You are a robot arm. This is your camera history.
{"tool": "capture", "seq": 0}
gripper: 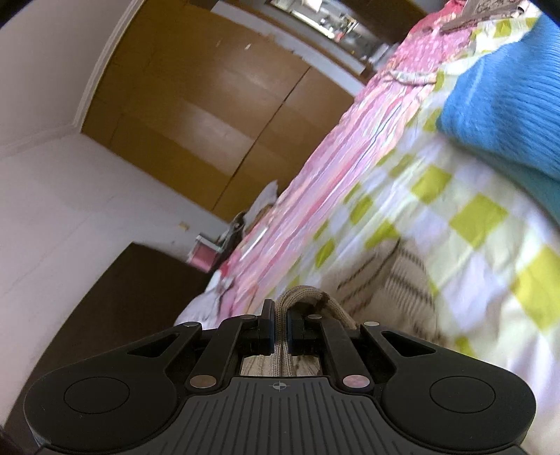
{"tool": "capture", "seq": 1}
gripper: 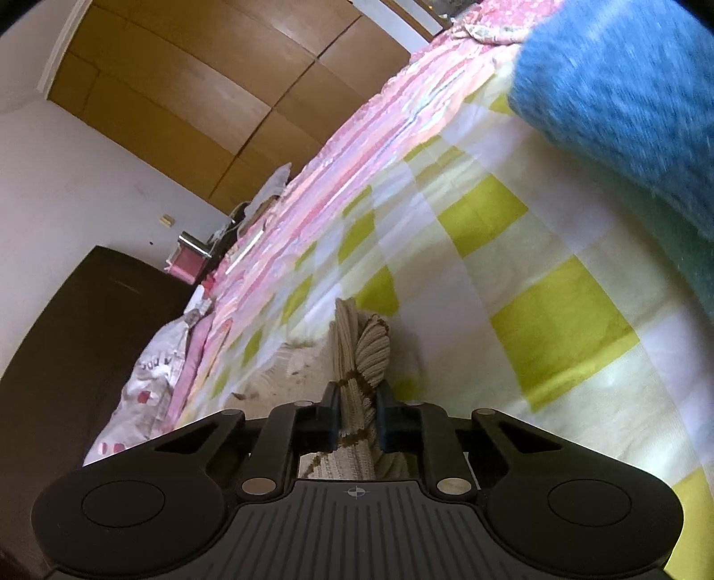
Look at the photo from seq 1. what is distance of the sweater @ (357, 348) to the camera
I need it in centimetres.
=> 16
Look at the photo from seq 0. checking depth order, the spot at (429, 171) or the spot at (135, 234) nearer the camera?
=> spot at (429, 171)
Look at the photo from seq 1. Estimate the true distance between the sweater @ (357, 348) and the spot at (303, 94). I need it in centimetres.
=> 212
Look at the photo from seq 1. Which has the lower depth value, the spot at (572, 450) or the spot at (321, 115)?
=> spot at (572, 450)
